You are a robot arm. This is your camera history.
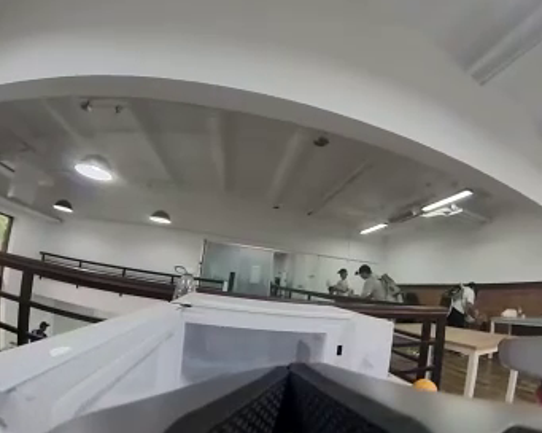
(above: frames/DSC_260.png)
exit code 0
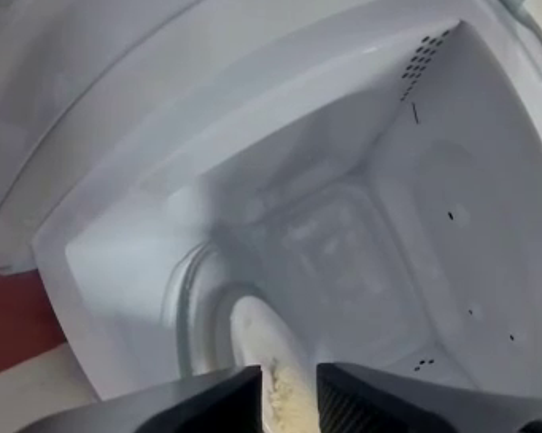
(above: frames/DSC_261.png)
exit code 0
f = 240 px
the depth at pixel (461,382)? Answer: The distance between the lens and pixel (461,382) is 0.19 metres.
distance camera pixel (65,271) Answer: As far as I can tell, pixel (65,271) is 0.08 metres from the camera.
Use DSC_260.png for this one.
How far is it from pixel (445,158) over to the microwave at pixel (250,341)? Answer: Pixel (445,158) and the microwave at pixel (250,341) sit about 1.94 metres from each other.
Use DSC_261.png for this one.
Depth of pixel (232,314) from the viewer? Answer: The distance from the camera to pixel (232,314) comes out to 0.16 metres.
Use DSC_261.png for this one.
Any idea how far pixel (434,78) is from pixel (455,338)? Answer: The real-world distance between pixel (434,78) and pixel (455,338) is approximately 0.28 metres.
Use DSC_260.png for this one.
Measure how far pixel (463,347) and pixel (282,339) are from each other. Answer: The straight-line distance between pixel (463,347) and pixel (282,339) is 1.72 metres.
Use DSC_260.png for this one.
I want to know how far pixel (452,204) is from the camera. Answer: Measured from the camera, pixel (452,204) is 3.60 metres away.
